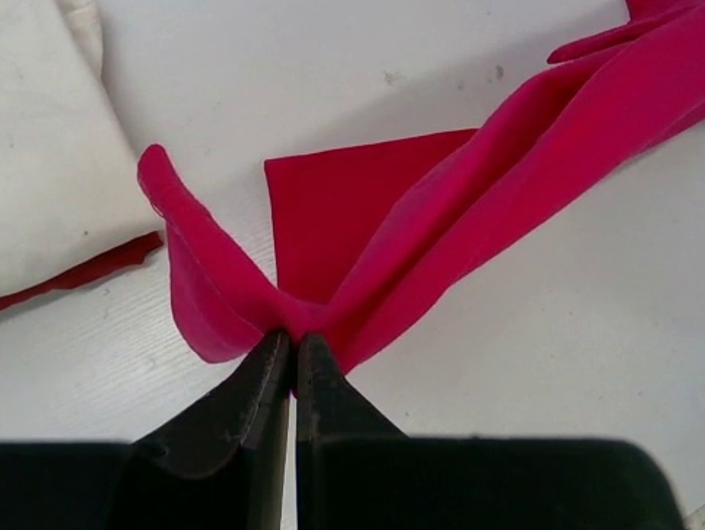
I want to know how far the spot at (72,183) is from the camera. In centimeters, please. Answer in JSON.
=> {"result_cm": 35.3}
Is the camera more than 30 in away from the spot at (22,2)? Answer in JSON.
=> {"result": false}
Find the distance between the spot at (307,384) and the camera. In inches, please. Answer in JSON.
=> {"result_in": 4.1}
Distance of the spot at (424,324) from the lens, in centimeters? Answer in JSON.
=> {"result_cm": 46.5}
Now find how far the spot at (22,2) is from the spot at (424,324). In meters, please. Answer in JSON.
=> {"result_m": 0.372}
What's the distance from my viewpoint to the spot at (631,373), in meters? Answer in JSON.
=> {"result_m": 0.489}
